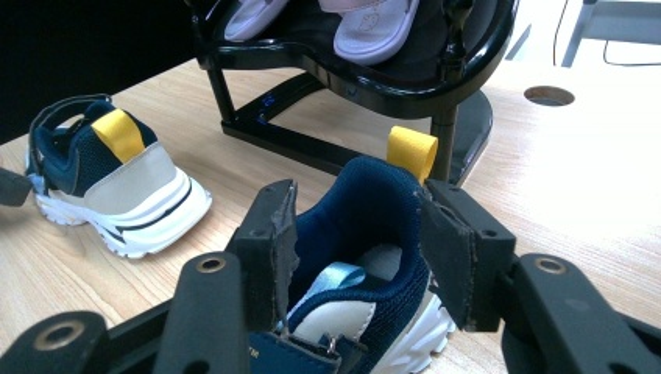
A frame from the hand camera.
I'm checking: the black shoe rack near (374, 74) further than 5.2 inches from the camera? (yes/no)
Yes

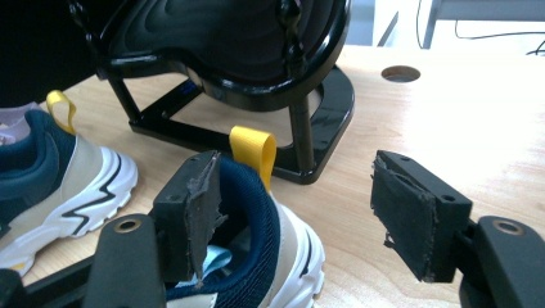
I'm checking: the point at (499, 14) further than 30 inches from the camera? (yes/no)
Yes

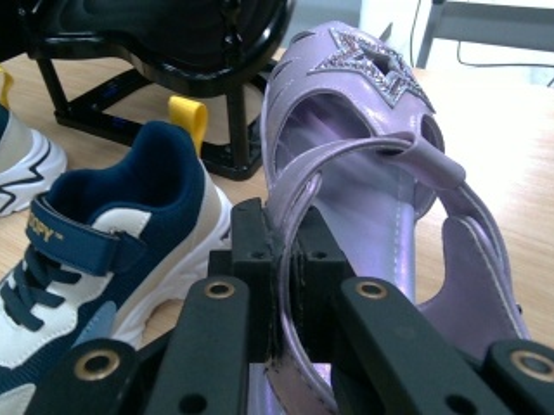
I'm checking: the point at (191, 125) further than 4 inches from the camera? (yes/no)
Yes

